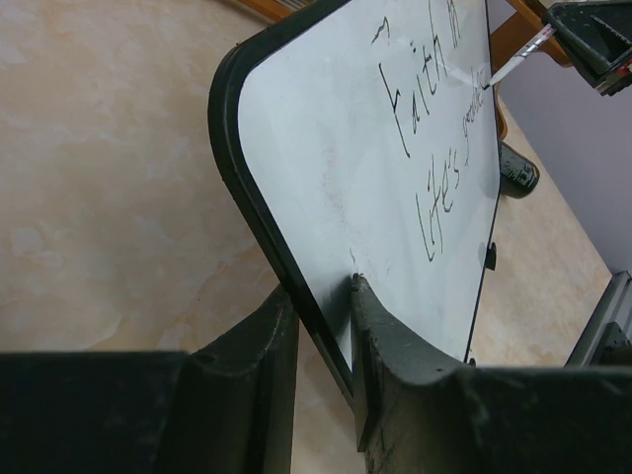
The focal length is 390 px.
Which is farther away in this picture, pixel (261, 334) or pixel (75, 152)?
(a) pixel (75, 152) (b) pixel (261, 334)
(a)
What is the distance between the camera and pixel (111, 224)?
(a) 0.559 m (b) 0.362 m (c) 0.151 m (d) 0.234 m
(d)
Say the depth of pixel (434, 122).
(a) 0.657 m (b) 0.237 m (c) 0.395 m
(b)
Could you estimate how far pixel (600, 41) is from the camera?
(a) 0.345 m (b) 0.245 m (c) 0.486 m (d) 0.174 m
(a)
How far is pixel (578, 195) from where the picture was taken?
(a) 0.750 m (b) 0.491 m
(a)
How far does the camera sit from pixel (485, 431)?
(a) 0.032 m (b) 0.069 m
(a)
